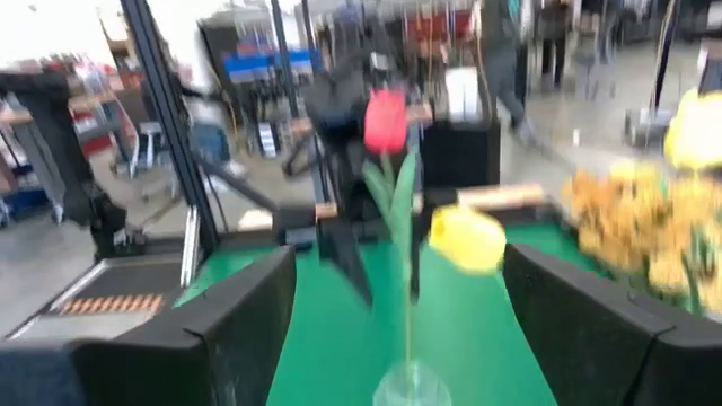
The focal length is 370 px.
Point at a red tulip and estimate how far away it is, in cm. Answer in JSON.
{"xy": [385, 120], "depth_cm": 31.4}
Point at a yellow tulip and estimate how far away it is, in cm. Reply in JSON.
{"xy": [467, 237], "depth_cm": 21.2}
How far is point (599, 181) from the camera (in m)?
0.293
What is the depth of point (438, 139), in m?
2.859
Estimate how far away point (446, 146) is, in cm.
286.1
